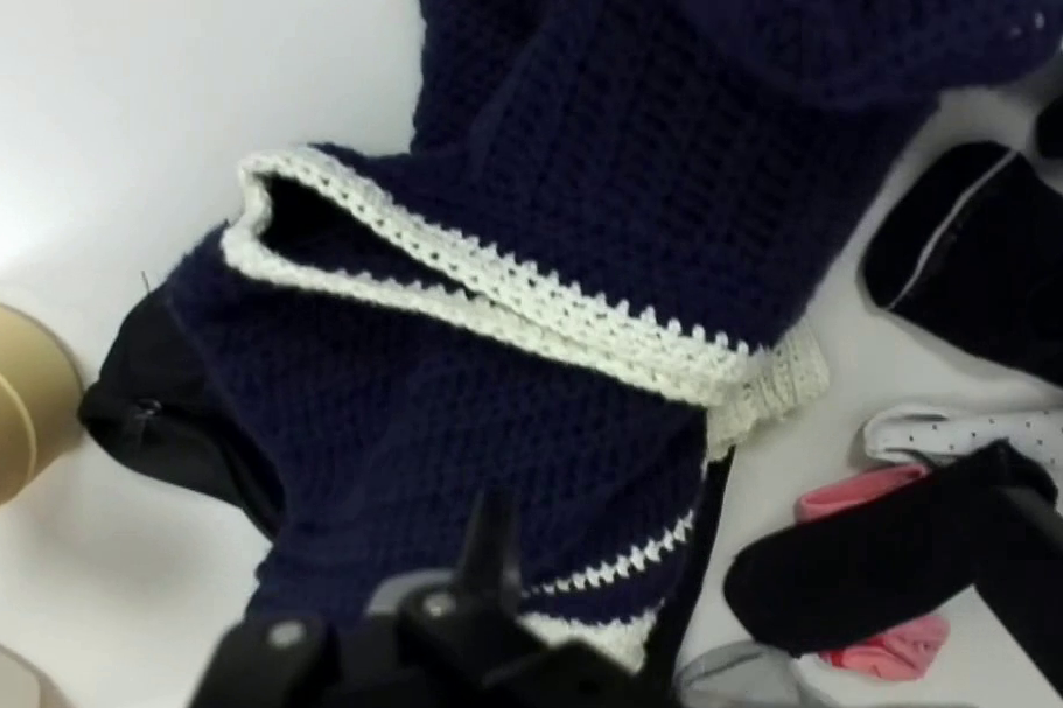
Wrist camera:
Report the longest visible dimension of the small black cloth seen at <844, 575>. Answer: 175 millimetres
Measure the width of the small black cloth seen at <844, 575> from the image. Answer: 66 millimetres
